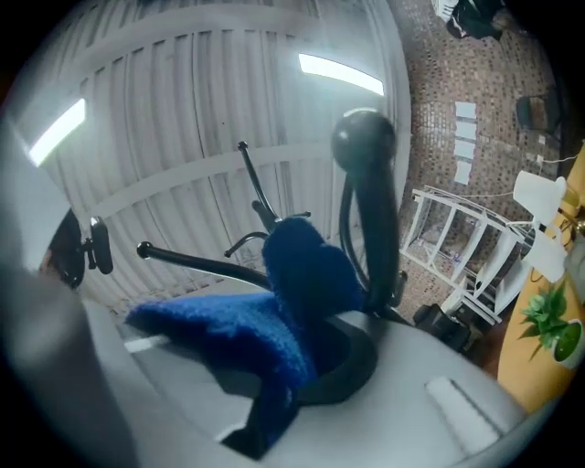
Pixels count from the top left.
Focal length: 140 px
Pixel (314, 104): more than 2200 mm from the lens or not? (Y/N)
N

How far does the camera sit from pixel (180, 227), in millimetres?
about 1345 mm

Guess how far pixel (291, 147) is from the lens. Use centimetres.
about 130.3 cm

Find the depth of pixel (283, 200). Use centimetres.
about 185.5 cm

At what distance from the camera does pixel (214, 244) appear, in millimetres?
about 1648 mm

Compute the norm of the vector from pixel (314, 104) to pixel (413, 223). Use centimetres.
about 212.2 cm

